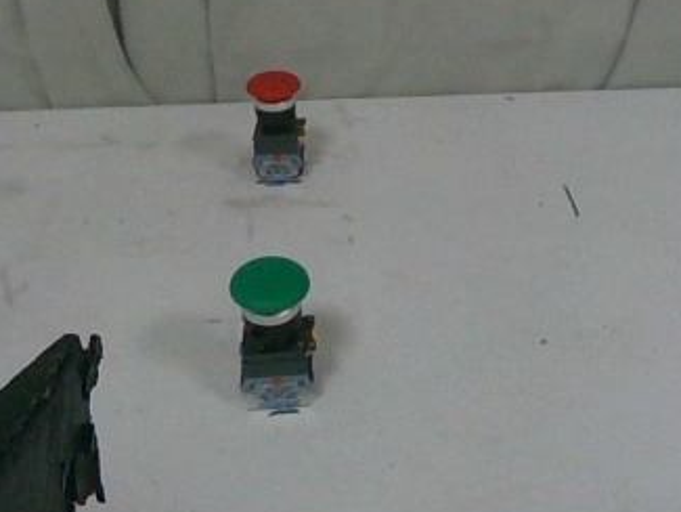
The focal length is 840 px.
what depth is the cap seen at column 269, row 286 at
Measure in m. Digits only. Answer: 0.391
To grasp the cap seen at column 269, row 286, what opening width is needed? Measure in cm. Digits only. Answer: 3.5
